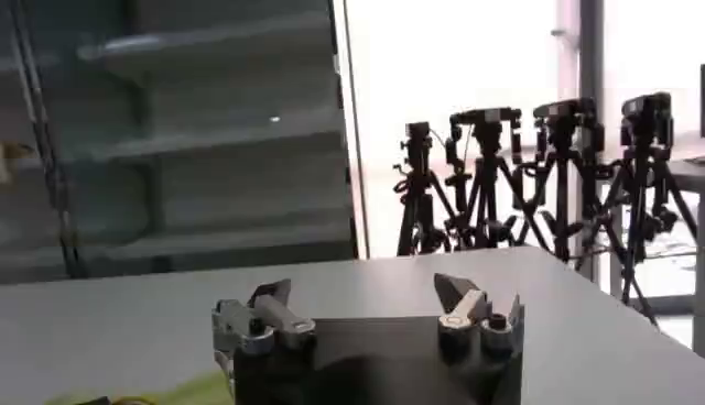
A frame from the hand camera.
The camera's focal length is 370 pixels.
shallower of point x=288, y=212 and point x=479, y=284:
point x=479, y=284
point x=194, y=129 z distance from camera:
1.60 m
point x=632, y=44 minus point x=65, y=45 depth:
0.36 m
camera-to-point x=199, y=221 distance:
1.62 m
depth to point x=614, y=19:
1.58 m
